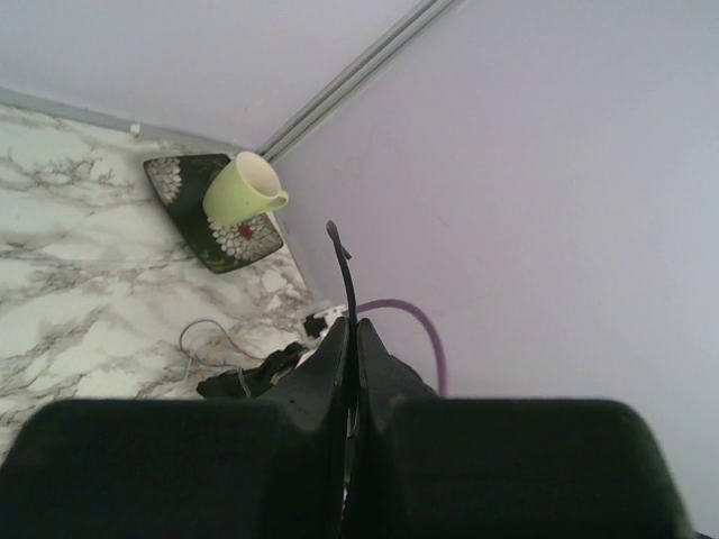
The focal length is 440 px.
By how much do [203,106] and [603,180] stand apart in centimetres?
63.7

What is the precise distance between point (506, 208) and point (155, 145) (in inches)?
21.89

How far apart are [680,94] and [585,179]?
0.148 m

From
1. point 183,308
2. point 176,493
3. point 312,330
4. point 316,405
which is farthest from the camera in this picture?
point 183,308

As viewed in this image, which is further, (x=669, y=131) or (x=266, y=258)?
(x=266, y=258)

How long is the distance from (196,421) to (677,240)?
0.705 metres

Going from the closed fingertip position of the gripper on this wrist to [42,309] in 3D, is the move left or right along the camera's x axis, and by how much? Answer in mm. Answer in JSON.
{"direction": "left", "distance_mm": 315}

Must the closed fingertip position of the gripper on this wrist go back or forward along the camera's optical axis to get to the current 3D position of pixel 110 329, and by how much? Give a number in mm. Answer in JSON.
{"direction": "forward", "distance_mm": 337}

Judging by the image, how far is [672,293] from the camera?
0.591 metres

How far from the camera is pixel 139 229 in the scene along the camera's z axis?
1.904 feet

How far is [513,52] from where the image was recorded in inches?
26.44

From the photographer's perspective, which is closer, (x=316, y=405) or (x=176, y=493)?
(x=176, y=493)

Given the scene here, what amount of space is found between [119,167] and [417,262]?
0.485m

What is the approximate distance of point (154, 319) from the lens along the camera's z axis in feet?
1.752

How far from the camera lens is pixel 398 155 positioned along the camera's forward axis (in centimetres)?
78.3

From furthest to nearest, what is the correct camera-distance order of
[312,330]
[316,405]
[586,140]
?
[586,140] → [312,330] → [316,405]

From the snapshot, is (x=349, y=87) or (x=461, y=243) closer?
(x=461, y=243)

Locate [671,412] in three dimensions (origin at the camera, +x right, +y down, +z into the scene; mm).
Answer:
(433, 197, 604)

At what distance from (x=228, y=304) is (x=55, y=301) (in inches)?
8.81

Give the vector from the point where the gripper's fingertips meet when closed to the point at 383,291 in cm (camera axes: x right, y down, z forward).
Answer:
(5.2, 2.0, 66.8)

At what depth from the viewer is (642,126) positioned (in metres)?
0.592

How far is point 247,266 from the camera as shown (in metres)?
0.709

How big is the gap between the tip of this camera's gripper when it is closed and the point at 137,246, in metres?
0.503

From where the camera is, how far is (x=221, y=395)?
0.457 m

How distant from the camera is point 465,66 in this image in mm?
712

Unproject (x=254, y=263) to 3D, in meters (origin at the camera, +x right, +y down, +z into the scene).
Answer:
(-0.172, -0.013, 0.725)

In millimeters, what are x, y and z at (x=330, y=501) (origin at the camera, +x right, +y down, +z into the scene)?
(-4, 32, 61)
